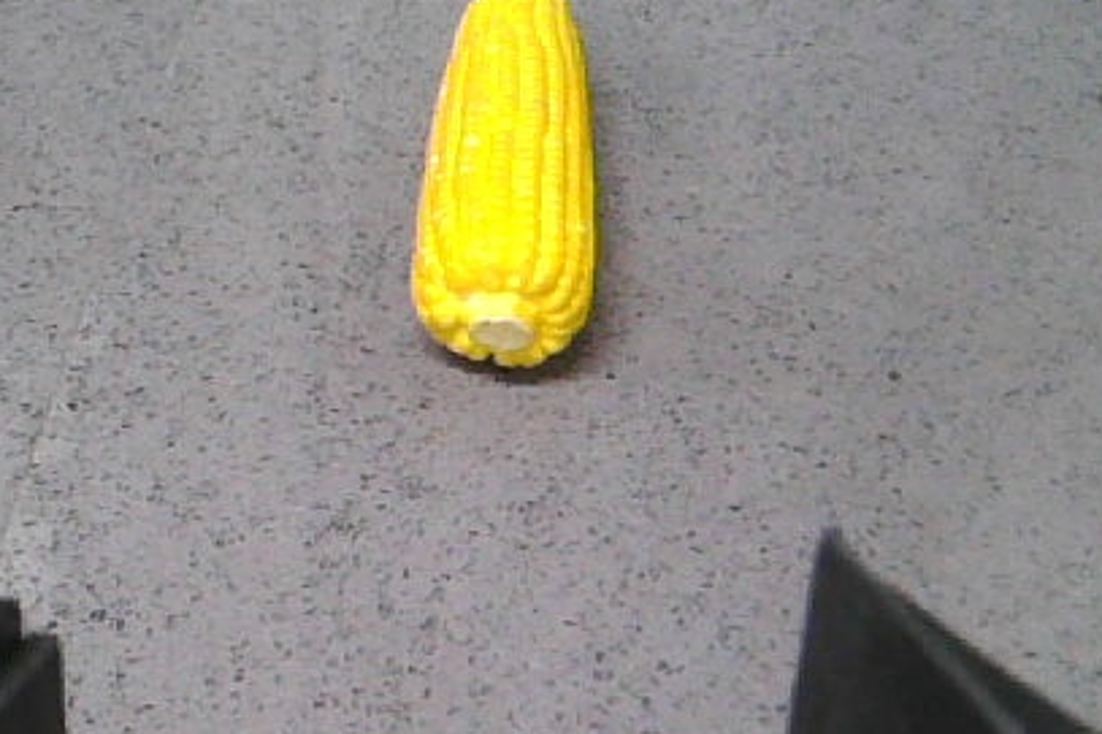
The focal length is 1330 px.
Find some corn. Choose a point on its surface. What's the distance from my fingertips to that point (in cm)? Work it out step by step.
Where the fingertips would meet: at (428, 684), depth ≈ 11.7 cm
Corn: at (507, 169), depth ≈ 37.6 cm
Forward = object depth - fingertip depth = 37.6 - 11.7 = 25.9 cm
Right of the fingertips ≈ 2.9 cm
Down from the fingertips ≈ -7.4 cm
Distance = sqrt(forward^2 + right^2 + down^2) = sqrt(25.9^2 + 2.9^2 + (-7.4)^2) = 27.1 cm
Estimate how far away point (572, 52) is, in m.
0.427
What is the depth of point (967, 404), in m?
0.385
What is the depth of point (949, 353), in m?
0.398
